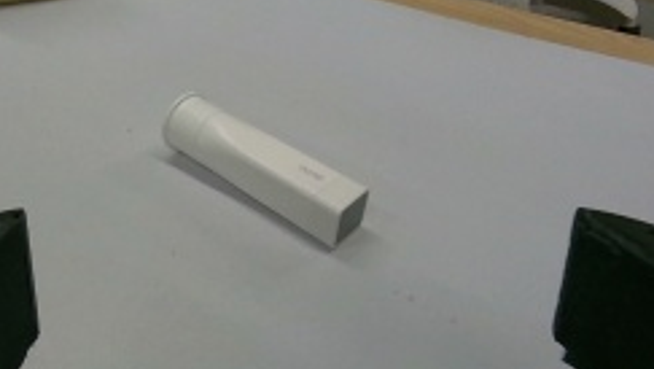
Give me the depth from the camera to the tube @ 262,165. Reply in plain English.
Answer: Roughly 0.220 m.
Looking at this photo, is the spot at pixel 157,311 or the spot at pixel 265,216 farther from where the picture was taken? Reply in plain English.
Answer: I think the spot at pixel 265,216.
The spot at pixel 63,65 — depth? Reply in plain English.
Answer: The spot at pixel 63,65 sits about 0.303 m away.
